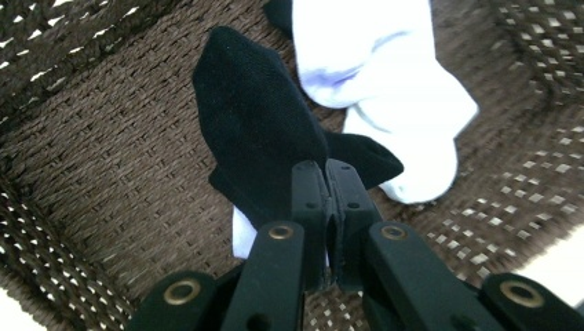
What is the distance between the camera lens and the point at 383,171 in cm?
20.4

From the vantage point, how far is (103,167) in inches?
9.03

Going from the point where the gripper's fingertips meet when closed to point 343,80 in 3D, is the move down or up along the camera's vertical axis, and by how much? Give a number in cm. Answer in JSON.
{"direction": "up", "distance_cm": 6.8}

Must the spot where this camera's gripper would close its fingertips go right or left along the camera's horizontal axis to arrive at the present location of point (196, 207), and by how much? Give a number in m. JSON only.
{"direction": "left", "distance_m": 0.086}

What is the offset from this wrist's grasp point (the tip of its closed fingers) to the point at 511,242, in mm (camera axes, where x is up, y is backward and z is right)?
(-32, -39, 104)

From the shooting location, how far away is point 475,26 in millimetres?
241

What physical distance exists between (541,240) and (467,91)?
0.14m

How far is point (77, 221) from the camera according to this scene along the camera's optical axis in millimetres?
231

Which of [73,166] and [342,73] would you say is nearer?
[342,73]

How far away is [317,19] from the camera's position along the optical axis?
182 mm

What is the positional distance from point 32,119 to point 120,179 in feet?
0.25

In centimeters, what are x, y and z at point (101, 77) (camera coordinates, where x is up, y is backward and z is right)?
(6.6, -22.2, -14.3)

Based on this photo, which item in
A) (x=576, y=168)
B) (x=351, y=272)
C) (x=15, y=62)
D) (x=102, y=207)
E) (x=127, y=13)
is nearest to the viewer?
(x=351, y=272)

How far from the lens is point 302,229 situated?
73 mm

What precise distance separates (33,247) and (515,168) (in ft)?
1.08

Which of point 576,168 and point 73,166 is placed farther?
point 73,166

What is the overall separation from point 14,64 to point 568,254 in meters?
0.47

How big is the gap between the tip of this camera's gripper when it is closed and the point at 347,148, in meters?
0.10

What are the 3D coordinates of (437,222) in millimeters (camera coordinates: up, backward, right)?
(-41, -214, 104)

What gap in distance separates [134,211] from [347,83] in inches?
7.52

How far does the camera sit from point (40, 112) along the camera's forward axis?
0.22 metres

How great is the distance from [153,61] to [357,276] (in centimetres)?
21.7

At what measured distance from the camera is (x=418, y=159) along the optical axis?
0.23 metres

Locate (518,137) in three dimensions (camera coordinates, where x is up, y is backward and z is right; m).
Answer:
(0.023, -0.235, 0.179)

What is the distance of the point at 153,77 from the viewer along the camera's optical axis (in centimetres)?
22.6

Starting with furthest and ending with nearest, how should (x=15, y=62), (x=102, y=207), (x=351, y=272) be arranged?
1. (x=102, y=207)
2. (x=15, y=62)
3. (x=351, y=272)
